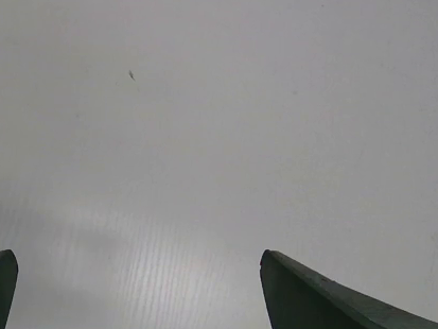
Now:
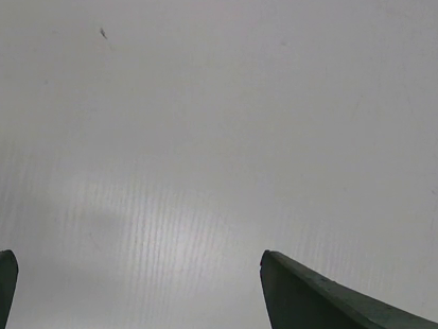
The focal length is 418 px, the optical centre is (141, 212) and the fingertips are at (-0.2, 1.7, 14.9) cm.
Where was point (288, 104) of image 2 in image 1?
[297, 148]
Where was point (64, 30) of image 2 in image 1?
[96, 70]
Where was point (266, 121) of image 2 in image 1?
[276, 163]
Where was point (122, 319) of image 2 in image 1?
out of view
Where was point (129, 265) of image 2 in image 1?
[136, 290]
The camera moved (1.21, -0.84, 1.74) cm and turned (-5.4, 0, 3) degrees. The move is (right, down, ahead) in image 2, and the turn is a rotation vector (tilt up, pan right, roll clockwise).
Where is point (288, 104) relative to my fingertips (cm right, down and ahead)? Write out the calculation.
Match in image 1: (297, 148)
Lens distortion: small
With the camera's turn undone = (297, 148) rotated by (5.4, 0, -3) degrees = (295, 99)
Shift in x = 295 - 288 = 7 px, too small to triangulate
Estimated depth ≈ 30.5 cm
Right of the camera = (x - centre x) * depth / focal length = (288 - 141) * 30.5 / 418 = 10.7 cm
Down from the camera = (y - centre y) * depth / focal length = (104 - 212) * 30.5 / 418 = -7.9 cm
From the fingertips = (right, down, depth) - fingertips = (10.7, -7.9, 30.5) - (-0.2, 1.7, 14.9) = (10.9, -9.6, 15.6) cm
Is that point where the fingertips would close? no
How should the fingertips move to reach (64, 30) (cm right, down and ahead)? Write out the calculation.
Match in image 1: (96, 70)
Lens distortion: small
With the camera's turn undone = (96, 70) rotated by (5.4, 0, -3) degrees = (86, 27)
Shift in x = 86 - 64 = 22 px
Pixels from centre = 86 - 141 = -55 px
Depth = (focal length * move right - pixels from centre * move ahead) / shift = (418 * 1.21 - (-55) * 1.74) / 22 = (505.78 - (-95.7)) / 22 = 601.48 / 22 = 27.3 cm
Right of the camera ≈ -5.1 cm
Down from the camera ≈ -12.1 cm
From the fingertips = (right, down, depth) - fingertips = (-5.1, -12.1, 27.3) - (-0.2, 1.7, 14.9) = (-4.9, -13.8, 12.4) cm
Is that point where the fingertips would close? no
